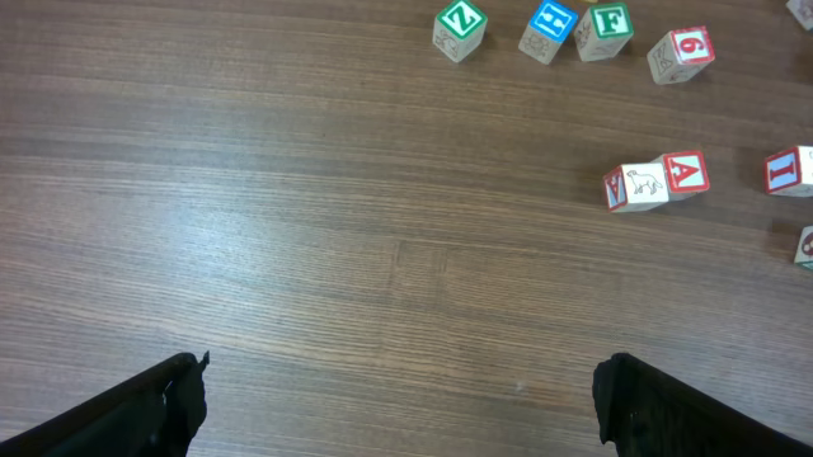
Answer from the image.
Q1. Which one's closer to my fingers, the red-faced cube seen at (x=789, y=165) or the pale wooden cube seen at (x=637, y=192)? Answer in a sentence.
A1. The pale wooden cube — that one's closer.

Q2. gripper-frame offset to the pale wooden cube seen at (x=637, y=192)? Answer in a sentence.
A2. It's 16.1 cm right, 3.1 cm down and 20.1 cm forward.

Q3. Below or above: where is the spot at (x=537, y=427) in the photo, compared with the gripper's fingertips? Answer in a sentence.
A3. The spot at (x=537, y=427) appears below the gripper's fingertips in the photo.

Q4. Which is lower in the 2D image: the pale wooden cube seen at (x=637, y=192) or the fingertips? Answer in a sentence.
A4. The fingertips are lower in the 2D image.

